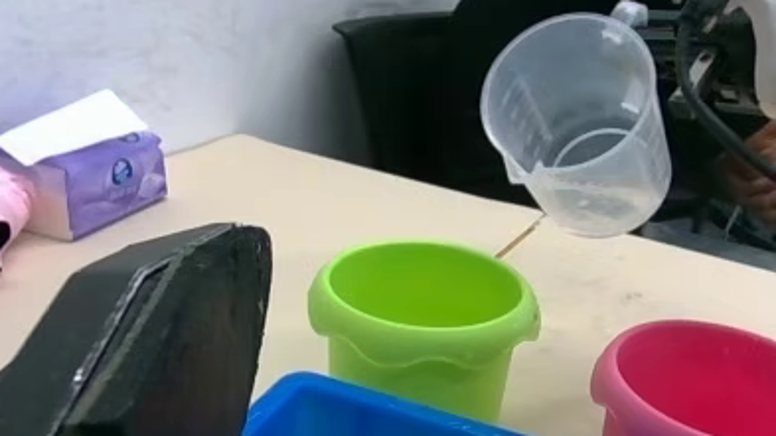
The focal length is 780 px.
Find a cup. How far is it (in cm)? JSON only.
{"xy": [581, 121], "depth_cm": 42.6}
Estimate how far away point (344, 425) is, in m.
0.322
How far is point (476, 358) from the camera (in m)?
0.357
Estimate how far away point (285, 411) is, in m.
0.312
